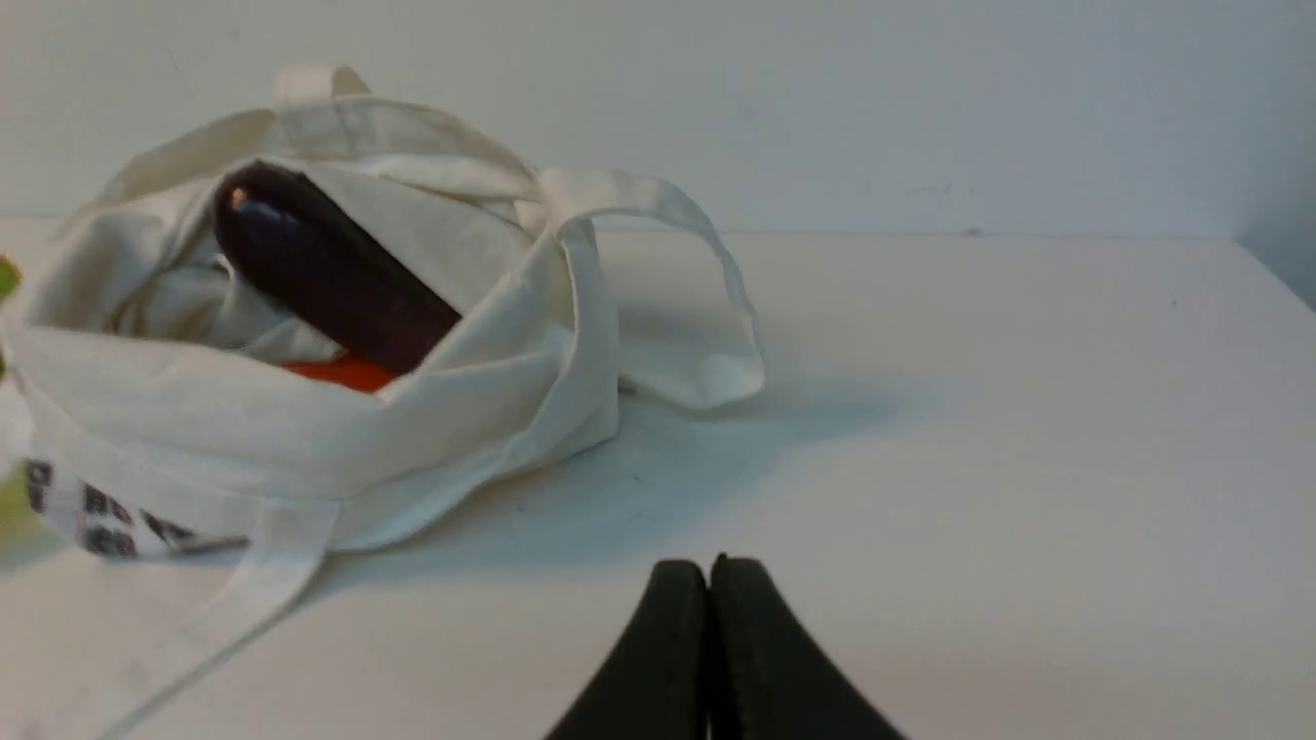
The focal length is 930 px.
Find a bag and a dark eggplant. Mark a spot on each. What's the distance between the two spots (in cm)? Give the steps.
Bag: at (230, 450), depth: about 31.5 cm
Dark eggplant: at (303, 253), depth: about 37.9 cm
Gap across the image: about 7.5 cm
Depth gap = 37.9 - 31.5 = 6.4 cm
Straight-line distance = sqrt(gap across the image^2 + depth gap^2) = sqrt(7.5^2 + 6.4^2) = 9.9 cm
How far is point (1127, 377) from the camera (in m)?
0.476
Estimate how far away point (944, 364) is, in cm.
49.1
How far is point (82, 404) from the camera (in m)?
0.317
